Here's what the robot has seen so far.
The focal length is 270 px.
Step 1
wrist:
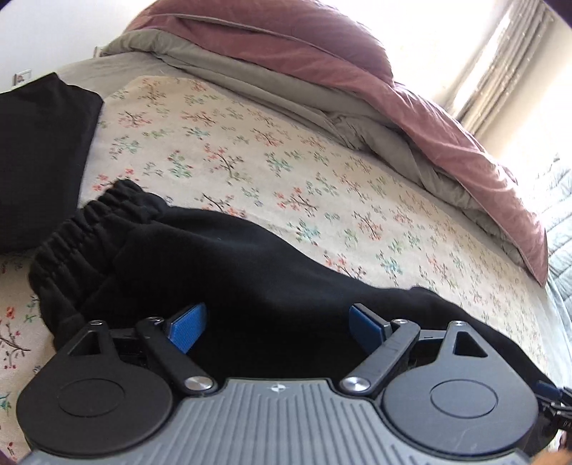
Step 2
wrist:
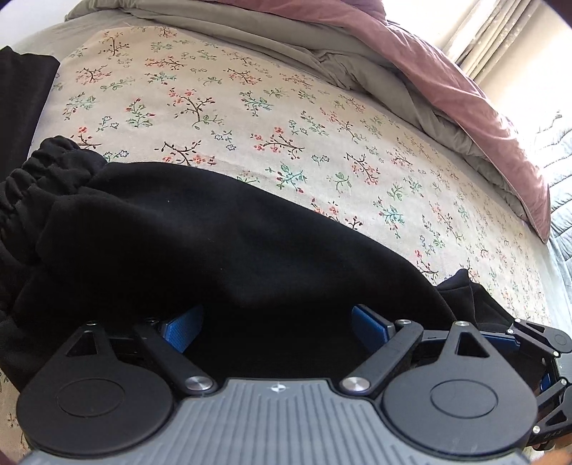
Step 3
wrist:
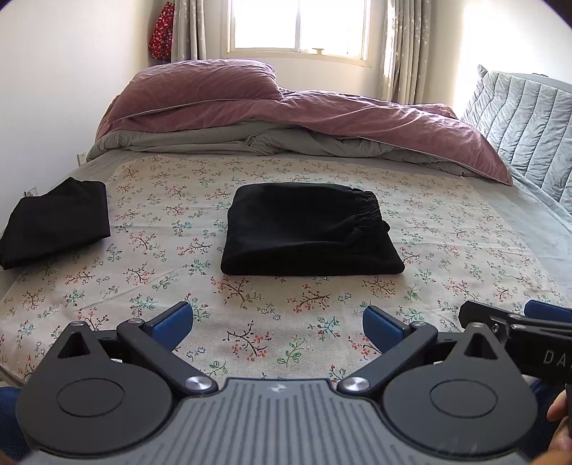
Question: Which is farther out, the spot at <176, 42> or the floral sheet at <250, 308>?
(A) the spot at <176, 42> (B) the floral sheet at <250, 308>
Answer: (A) the spot at <176, 42>

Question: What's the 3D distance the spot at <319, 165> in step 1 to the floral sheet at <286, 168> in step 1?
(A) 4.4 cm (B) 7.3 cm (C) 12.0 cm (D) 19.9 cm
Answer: (B) 7.3 cm

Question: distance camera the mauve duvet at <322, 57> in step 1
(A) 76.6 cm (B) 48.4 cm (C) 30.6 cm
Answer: (B) 48.4 cm

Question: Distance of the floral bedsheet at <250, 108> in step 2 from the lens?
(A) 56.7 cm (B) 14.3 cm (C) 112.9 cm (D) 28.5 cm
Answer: (D) 28.5 cm

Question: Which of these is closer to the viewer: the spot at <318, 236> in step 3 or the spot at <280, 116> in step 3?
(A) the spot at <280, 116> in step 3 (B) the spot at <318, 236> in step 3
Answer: (B) the spot at <318, 236> in step 3

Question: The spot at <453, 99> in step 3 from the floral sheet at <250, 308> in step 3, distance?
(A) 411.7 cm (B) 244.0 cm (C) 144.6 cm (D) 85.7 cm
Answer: (B) 244.0 cm

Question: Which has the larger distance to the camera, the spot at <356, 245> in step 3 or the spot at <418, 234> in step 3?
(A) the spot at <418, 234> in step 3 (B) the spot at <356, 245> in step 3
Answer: (A) the spot at <418, 234> in step 3

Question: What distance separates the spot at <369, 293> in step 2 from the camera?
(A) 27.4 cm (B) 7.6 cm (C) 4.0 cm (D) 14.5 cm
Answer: (D) 14.5 cm

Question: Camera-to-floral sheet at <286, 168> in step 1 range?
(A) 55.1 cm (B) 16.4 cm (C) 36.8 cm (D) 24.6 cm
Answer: (C) 36.8 cm

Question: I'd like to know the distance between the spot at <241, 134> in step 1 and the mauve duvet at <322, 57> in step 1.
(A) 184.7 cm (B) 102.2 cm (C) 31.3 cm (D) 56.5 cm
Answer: (C) 31.3 cm

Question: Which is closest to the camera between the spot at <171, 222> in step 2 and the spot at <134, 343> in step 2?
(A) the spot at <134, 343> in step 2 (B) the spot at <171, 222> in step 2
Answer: (A) the spot at <134, 343> in step 2

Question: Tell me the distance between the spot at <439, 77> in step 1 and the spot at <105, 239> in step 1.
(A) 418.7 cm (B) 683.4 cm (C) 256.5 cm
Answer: (C) 256.5 cm

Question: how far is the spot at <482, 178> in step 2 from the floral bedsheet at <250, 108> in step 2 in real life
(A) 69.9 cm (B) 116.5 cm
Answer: (A) 69.9 cm

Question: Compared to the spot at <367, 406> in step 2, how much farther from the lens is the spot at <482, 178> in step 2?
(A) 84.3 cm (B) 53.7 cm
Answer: (B) 53.7 cm

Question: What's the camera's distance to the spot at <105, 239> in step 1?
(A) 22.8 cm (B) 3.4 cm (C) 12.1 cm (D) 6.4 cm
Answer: (C) 12.1 cm

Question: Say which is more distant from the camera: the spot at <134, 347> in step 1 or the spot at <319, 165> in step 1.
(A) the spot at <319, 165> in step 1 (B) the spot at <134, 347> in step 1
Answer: (A) the spot at <319, 165> in step 1

